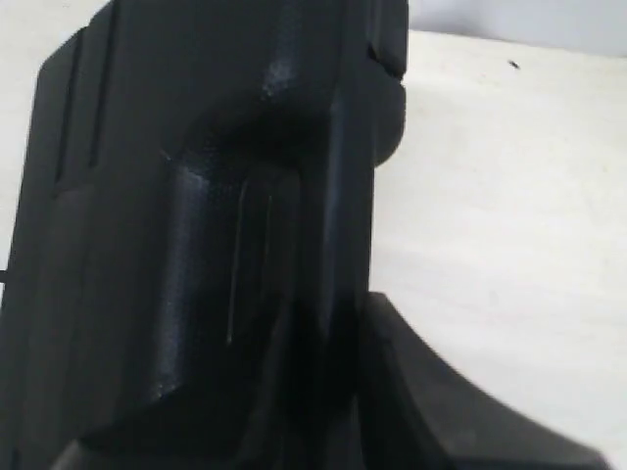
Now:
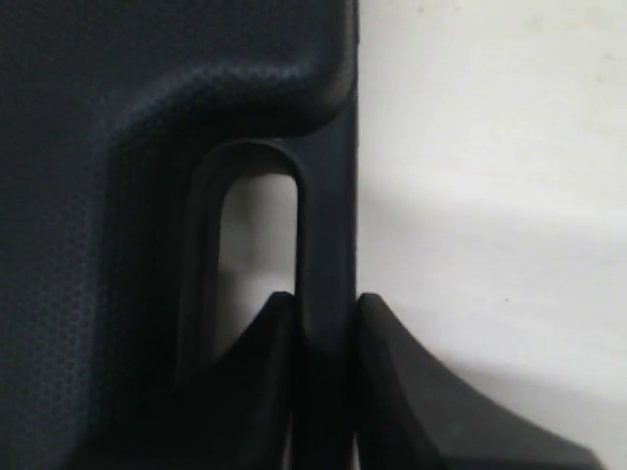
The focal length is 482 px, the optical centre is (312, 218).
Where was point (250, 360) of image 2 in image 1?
on the gripper
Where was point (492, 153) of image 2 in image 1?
[399, 175]
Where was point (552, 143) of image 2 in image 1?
[430, 170]
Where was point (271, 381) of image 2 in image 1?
on the gripper
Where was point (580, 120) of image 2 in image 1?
[444, 158]
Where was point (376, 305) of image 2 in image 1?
on the gripper
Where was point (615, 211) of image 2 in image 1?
[462, 205]
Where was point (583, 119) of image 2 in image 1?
[446, 157]
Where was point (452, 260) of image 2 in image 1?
[378, 231]
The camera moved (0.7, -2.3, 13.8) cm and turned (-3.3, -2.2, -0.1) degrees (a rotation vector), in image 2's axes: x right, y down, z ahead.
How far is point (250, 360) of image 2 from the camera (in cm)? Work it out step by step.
In image 1: it moves with the camera, so can't triangulate
Depth ≈ 8.2 cm
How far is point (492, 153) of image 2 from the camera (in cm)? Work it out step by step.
In image 1: (399, 175)
Lens distortion: small
With the camera's turn undone = (399, 175) rotated by (3.3, 2.2, 0.1) degrees = (419, 147)
Shift in x = 419 − 492 = -73 px
Pixels from centre = 419 − 312 = 107 px
Depth = (focal length × move right − pixels from centre × move ahead) ÷ shift = (482 × 0.7 − 107 × 13.8) ÷ (-73) = (337.4 − 1476.6) ÷ (-73) = -1139.2 ÷ (-73) = 15.6 cm
